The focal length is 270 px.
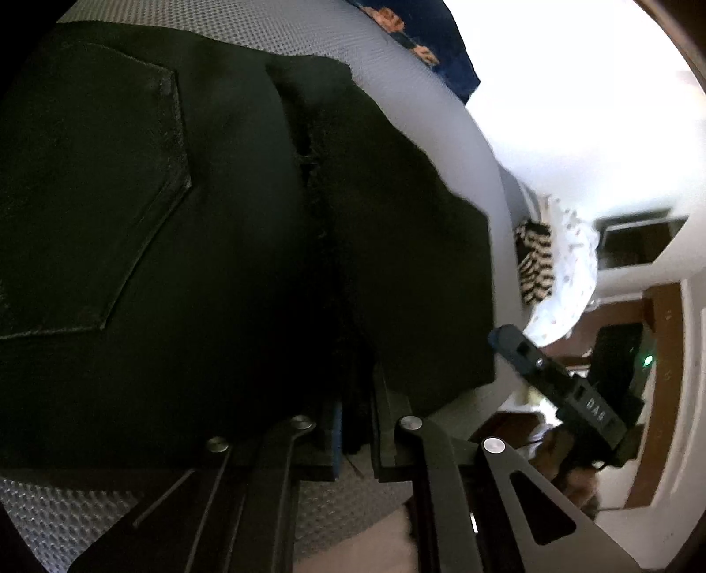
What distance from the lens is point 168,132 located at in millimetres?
86

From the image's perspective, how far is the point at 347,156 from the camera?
6.23 inches

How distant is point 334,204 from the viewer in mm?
150

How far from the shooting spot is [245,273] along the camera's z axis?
11.5cm

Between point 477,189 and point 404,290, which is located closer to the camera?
point 404,290

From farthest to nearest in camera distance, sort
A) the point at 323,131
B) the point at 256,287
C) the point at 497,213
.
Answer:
the point at 497,213 → the point at 323,131 → the point at 256,287

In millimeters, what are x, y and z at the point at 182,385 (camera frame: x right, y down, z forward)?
(-67, 35, 89)

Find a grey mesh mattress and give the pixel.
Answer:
(66, 520)

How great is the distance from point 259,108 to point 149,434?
165mm

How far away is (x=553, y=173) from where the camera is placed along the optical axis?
663 millimetres

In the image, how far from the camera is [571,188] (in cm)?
71.9

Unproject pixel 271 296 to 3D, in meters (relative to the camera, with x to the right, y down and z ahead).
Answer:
(-0.037, 0.000, 0.121)

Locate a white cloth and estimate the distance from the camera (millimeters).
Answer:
(556, 273), 789 millimeters

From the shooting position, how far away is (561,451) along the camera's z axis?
0.147m

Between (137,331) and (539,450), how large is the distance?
0.279 m

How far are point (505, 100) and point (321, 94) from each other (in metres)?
0.591

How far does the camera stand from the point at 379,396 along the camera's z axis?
0.311ft

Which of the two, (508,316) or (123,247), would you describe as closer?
(123,247)

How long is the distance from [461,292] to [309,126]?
18.8 centimetres
